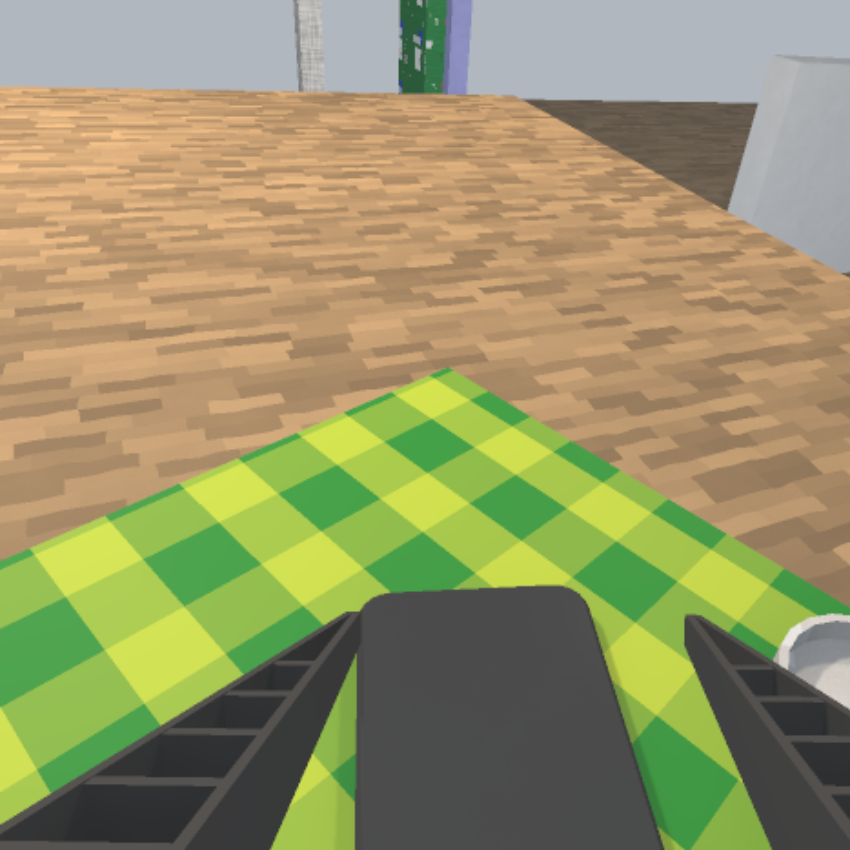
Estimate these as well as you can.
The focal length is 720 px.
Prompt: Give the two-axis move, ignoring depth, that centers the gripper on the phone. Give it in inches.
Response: Pointing the fingers straight at the phone calls for a shift of 0.2 inches to the left and 2.2 inches down.

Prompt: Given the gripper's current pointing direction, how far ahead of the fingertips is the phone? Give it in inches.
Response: The phone lies ahead of the gripper tips, along the gripper axis, by 1.5 inches.

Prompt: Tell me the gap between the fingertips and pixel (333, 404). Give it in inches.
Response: The distance from the fingertips to pixel (333, 404) is 8.3 inches.

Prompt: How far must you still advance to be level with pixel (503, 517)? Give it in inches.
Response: The along-axis distance from the fingertips to pixel (503, 517) works out to 5.4 inches.

